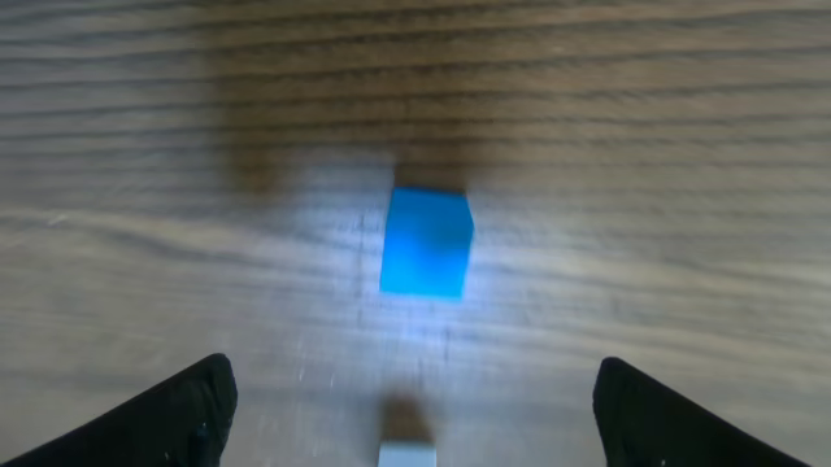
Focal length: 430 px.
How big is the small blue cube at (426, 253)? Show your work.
Physical size ≈ 3.6 cm
Edges: (422, 295), (434, 190)
Size in pixels = √((434 − 422)² + (295 − 190)²) = 106 px
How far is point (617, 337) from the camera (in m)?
0.169
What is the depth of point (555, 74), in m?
0.136
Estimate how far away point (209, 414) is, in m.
0.088
